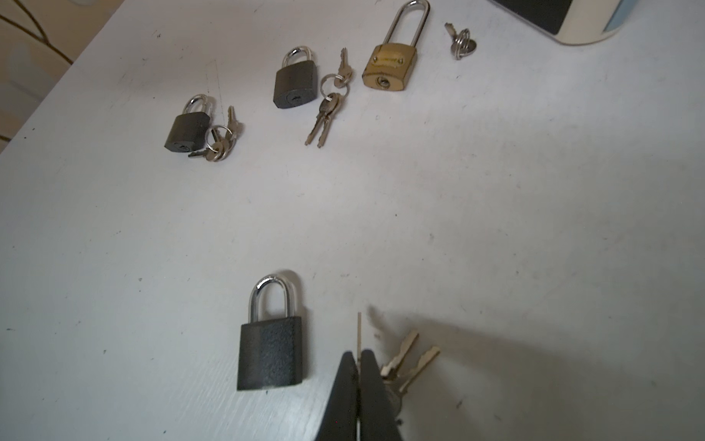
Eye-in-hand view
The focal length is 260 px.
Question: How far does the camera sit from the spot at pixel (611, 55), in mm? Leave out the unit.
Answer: 133

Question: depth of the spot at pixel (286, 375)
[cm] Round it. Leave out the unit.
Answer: 12

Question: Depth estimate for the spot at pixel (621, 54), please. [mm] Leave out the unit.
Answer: 132

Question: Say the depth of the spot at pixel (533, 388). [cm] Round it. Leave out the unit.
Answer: 10

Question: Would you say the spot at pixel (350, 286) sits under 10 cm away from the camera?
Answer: No.

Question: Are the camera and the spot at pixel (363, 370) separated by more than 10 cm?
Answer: No.

